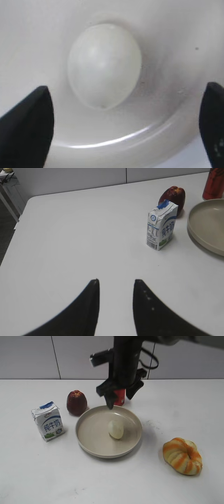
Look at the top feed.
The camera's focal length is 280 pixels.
> What distance is the egg at (105, 65) from the robot's fingertips?
10.4 cm
